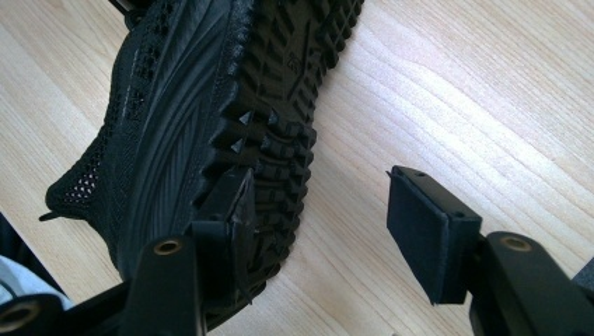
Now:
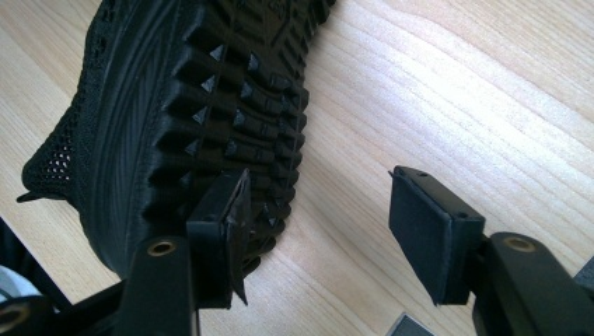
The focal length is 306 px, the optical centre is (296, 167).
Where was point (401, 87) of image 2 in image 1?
[400, 129]
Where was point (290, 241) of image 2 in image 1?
[294, 266]
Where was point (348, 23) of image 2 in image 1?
[354, 65]
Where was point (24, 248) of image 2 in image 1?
[37, 260]
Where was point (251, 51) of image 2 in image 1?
[271, 108]
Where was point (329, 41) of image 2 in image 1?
[338, 82]
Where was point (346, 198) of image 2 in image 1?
[346, 228]
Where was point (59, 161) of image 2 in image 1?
[84, 188]
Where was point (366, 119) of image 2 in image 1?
[367, 157]
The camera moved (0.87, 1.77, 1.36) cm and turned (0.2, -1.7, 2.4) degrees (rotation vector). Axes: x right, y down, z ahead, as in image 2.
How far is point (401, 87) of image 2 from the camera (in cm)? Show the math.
Match in image 1: (400, 129)
Lens distortion: small
Corrected for the turn = (400, 129) rotated by (-0.2, 1.7, -2.4) degrees = (408, 125)
Disparity in y = 125 − 87 = 38 px
Pixels from centre = 125 − 167 = -42 px
Depth = (focal length × move down − pixels from centre × move ahead) / disparity = (306 × 1.77 − (-42) × 1.36) / 38 = (541.62 − (-57.12)) / 38 = 598.74 / 38 = 15.8 cm
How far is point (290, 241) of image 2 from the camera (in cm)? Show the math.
Match in image 1: (294, 266)
Lens distortion: small
Corrected for the turn = (294, 266) rotated by (-0.2, 1.7, -2.4) degrees = (307, 267)
Disparity in y = 267 − 241 = 26 px
Pixels from centre = 267 − 167 = 100 px
Depth = (focal length × move down − pixels from centre × move ahead) / disparity = (306 × 1.77 − 100 × 1.36) / 26 = (541.62 − 136) / 26 = 405.62 / 26 = 15.6 cm
